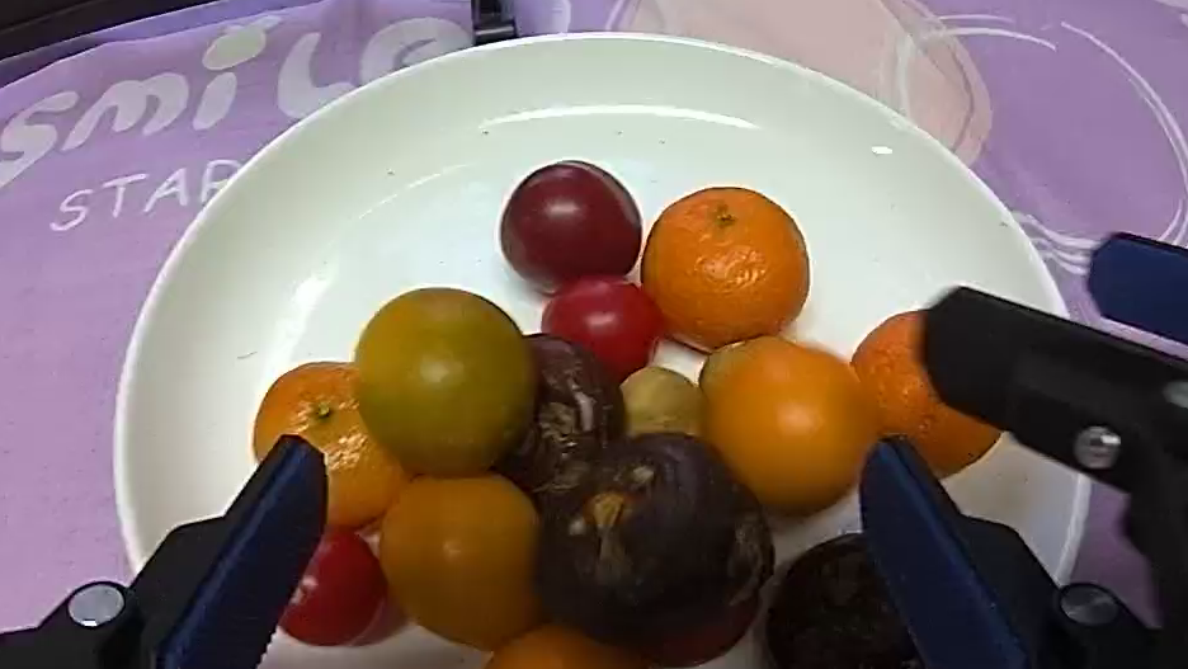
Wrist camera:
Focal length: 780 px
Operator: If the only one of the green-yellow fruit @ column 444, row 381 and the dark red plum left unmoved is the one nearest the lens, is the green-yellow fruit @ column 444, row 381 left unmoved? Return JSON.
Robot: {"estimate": "yes"}
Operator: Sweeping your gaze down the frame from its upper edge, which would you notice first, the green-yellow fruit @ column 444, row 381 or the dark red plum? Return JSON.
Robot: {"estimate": "the dark red plum"}
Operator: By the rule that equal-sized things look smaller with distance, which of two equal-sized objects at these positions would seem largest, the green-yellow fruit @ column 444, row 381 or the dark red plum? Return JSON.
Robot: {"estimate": "the green-yellow fruit"}
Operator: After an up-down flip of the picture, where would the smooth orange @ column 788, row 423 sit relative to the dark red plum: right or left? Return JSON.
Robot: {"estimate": "right"}
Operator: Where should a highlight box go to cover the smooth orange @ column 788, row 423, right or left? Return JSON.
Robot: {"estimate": "right"}
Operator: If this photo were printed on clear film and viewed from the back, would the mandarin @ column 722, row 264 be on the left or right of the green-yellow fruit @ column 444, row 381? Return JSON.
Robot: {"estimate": "left"}
